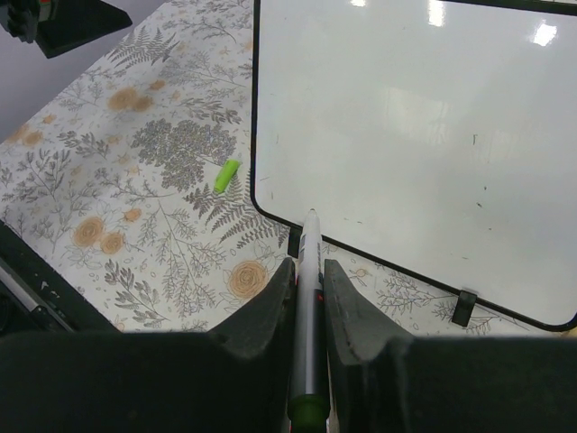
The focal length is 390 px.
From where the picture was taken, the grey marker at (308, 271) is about 14 cm away.
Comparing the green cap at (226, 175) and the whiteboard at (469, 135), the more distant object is the green cap.
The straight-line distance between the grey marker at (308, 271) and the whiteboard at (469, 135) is 18 cm.
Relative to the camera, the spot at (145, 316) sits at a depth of 40 cm.
